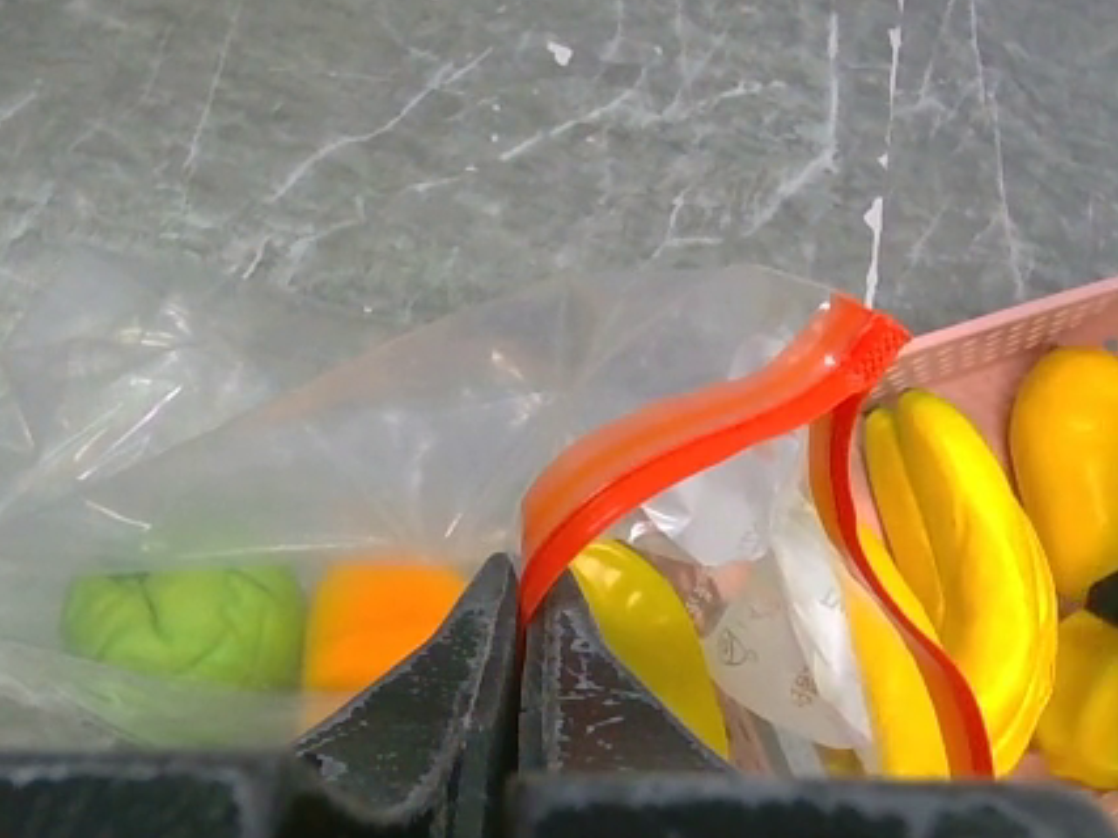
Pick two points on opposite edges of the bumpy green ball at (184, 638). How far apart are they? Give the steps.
Physical span ≈ 3.5 cm
Opposite edges: (184, 572), (184, 679)
Span in pixels = 679 − 572 = 107 px
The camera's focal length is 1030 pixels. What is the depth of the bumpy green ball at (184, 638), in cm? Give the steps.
Depth = focal length × physical span / span in pixels = 1030 × 3.5 / 107 = 33.7 cm
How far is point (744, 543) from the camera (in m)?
0.212
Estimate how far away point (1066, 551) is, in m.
0.454
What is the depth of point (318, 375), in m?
0.392
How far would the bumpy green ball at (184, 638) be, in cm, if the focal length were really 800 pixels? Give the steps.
Depth = focal length × physical span / span in pixels = 800 × 3.5 / 107 = 26.2 cm
